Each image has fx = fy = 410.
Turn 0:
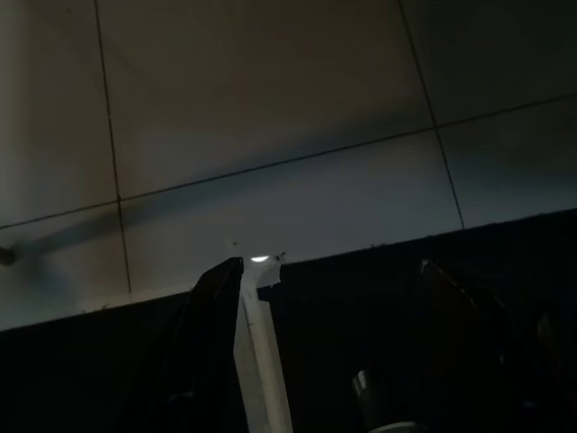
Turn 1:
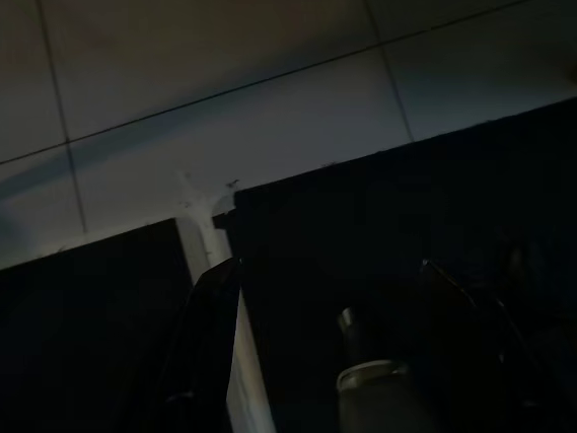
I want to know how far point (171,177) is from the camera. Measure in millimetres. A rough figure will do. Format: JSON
{"value_mm": 580}
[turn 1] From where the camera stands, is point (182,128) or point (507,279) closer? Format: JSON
{"value": "point (507,279)"}
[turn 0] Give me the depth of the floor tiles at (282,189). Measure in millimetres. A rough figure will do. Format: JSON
{"value_mm": 588}
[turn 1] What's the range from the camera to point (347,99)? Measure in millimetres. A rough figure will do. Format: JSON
{"value_mm": 566}
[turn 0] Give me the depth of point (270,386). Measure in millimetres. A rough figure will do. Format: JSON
{"value_mm": 541}
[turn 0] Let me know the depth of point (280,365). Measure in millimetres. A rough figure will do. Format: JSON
{"value_mm": 544}
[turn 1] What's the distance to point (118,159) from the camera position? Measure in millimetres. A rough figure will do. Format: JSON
{"value_mm": 595}
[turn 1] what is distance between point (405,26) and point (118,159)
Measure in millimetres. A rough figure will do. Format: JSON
{"value_mm": 447}
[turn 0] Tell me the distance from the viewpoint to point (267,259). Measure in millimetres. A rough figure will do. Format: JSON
{"value_mm": 572}
